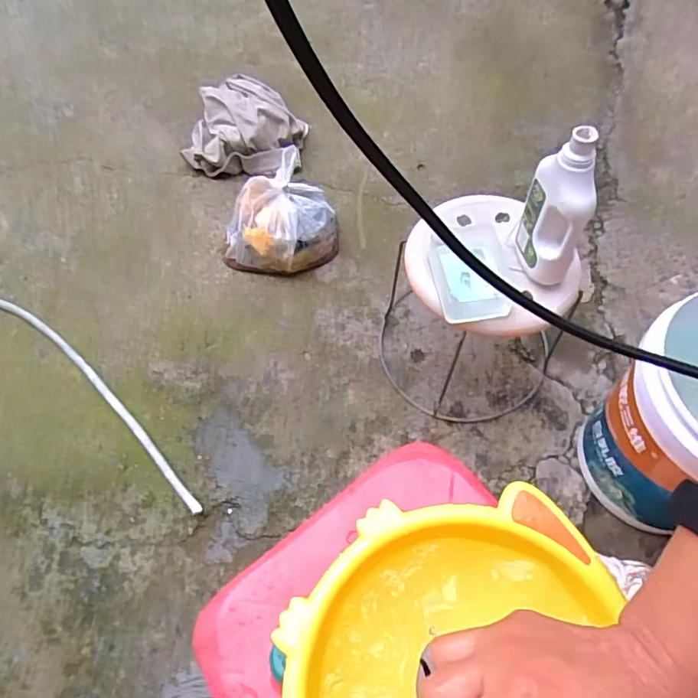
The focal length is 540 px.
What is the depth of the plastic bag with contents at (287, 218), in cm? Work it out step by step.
Edge pixels: (287, 147), (287, 275)
Actual size: about 30.3 cm
Size in the image = 275 - 147 = 128 px
Depth = focal length * actual size / size in the image = 540 * 30.3 / 128 = 127.8 cm
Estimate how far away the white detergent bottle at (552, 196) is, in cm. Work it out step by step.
Edge pixels: (589, 125), (535, 283)
Actual size: about 23.6 cm
Size in the image = sqrt((589 - 535)^2 + (283 - 125)^2) = 167 px
Depth = focal length * actual size / size in the image = 540 * 23.6 / 167 = 76.3 cm
